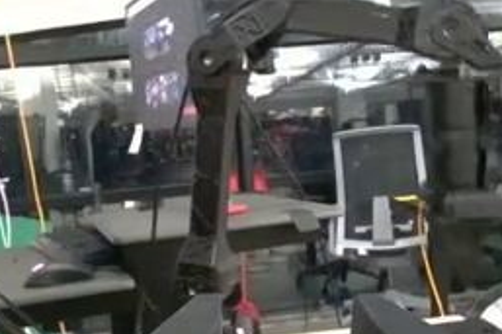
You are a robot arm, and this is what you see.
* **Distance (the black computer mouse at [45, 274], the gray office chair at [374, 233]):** 2569 millimeters
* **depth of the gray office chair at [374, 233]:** 3510 millimeters
